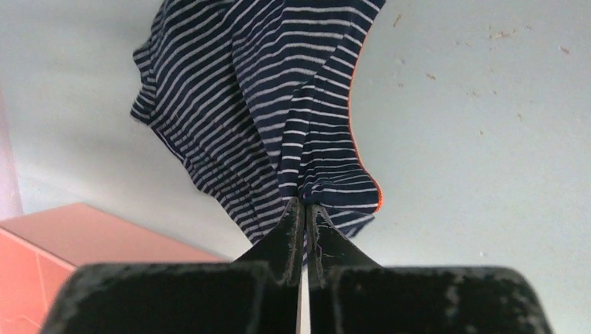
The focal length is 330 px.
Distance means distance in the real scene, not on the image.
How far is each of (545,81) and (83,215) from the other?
410 millimetres

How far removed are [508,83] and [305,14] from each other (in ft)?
0.38

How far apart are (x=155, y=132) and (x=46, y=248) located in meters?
0.13

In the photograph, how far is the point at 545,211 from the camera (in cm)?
17.3

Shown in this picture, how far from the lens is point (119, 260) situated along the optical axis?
0.904 feet

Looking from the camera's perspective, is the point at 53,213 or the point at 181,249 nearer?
the point at 181,249

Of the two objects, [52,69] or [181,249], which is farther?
[52,69]

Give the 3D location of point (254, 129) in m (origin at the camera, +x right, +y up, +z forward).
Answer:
(-0.027, 0.026, 0.228)

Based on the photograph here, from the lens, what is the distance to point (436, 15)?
0.579 ft

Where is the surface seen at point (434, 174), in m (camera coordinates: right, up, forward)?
(0.084, -0.005, 0.197)

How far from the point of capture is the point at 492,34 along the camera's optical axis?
166 millimetres

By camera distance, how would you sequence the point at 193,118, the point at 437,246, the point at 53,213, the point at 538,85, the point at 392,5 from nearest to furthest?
1. the point at 538,85
2. the point at 392,5
3. the point at 437,246
4. the point at 193,118
5. the point at 53,213

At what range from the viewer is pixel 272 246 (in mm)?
91

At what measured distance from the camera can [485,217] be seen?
188mm

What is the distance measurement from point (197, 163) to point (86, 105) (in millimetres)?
166

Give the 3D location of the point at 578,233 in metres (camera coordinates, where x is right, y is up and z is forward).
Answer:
(0.150, -0.035, 0.168)

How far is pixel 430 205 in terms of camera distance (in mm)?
202

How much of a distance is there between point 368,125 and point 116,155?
258 mm

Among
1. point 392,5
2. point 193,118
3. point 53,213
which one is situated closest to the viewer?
point 392,5

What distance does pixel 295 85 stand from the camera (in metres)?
0.20

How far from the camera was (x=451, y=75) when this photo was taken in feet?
0.59
